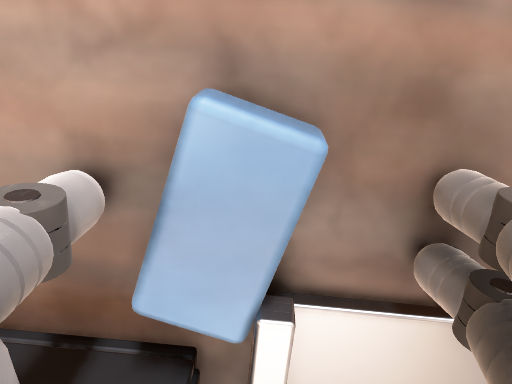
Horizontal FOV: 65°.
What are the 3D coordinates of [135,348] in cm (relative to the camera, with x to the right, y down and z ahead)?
(-5.5, 7.1, 18.5)

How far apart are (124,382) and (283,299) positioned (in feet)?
0.244

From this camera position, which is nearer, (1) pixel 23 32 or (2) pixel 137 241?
(1) pixel 23 32

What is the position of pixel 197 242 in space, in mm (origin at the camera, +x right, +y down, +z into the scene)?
(-21, 18, 142)

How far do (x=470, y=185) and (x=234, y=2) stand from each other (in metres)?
0.099

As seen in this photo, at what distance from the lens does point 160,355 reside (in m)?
0.184

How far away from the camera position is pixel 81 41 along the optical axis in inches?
5.58

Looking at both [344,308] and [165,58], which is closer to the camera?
[165,58]

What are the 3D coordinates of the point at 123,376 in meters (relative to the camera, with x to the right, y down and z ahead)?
(-0.056, 0.077, 0.170)

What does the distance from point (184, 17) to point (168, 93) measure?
2.6 centimetres

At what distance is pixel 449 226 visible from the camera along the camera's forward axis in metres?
0.163

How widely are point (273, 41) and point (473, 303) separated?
0.108m

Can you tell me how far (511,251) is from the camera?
10.8 centimetres

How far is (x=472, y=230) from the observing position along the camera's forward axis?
13.0cm

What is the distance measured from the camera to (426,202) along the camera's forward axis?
15.9cm

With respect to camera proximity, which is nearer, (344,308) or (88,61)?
(88,61)

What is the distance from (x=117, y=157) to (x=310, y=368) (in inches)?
4.83

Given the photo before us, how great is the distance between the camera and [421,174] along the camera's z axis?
0.155 metres

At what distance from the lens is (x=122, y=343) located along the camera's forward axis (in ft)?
0.614

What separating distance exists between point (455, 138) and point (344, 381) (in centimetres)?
11.5

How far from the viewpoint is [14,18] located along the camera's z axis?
0.140 meters
